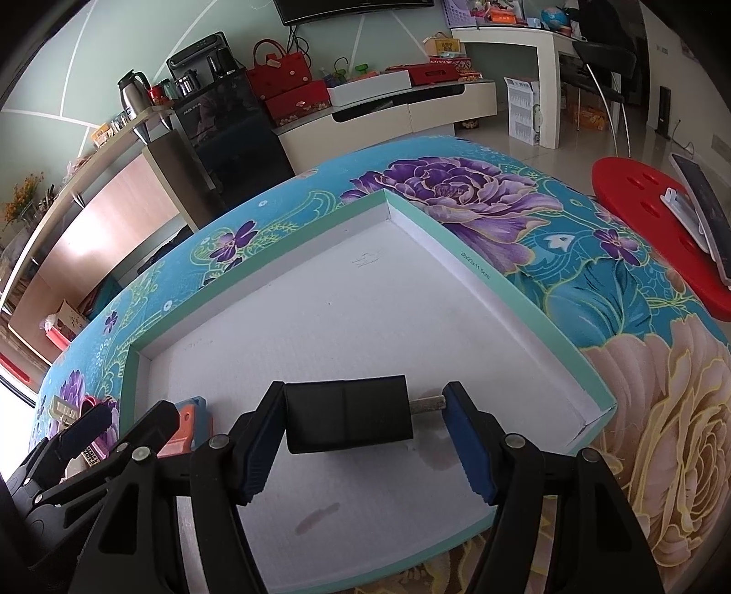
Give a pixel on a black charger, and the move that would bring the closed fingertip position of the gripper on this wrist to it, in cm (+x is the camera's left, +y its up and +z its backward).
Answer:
(350,414), offset (0.6, 0.1, 3.5)

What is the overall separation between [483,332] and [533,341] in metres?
0.031

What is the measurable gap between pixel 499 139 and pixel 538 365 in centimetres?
165.0

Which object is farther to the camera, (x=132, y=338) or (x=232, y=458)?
(x=132, y=338)

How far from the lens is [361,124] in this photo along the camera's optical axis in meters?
1.067

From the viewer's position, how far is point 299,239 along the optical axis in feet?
0.725

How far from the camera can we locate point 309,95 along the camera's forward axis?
1.013m

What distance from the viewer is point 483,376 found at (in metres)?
0.137

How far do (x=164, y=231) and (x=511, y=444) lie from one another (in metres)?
1.725

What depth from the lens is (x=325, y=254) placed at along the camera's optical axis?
0.758ft

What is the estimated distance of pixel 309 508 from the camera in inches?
4.62

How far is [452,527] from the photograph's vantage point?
3.80 inches

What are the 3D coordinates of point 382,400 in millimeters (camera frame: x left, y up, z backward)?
(-7, -31, -98)

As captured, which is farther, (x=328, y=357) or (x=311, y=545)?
(x=328, y=357)

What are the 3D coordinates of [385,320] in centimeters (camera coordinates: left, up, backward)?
(-1.4, -0.4, -17.6)

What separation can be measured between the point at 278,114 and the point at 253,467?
1420mm

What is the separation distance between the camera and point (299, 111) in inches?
41.51

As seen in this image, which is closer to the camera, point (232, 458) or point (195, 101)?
point (232, 458)
